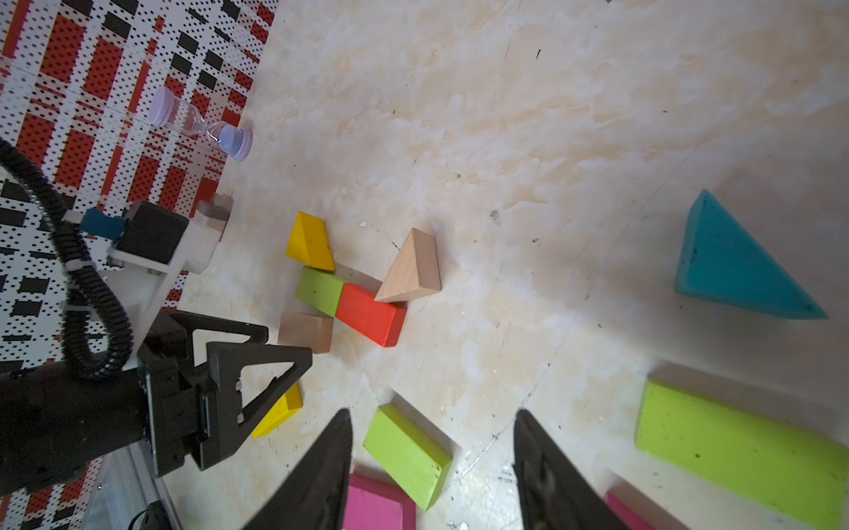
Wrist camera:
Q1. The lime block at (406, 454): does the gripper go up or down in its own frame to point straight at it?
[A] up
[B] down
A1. [B]

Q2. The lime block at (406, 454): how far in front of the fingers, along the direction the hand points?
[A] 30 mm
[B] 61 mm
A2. [B]

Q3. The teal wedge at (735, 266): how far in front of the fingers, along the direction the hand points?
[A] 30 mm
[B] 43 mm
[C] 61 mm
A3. [B]

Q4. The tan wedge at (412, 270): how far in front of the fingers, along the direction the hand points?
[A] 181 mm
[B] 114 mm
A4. [B]

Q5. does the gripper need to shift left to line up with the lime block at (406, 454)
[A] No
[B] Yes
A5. [B]

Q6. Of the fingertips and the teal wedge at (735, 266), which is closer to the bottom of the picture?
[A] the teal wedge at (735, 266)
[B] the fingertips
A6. [B]

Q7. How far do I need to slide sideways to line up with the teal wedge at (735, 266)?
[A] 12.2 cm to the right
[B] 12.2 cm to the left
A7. [A]

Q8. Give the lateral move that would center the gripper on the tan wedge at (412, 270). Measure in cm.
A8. 1.1 cm to the left.

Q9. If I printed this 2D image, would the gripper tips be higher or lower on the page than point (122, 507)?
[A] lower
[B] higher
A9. [B]

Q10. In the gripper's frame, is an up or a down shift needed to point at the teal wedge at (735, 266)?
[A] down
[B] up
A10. [B]

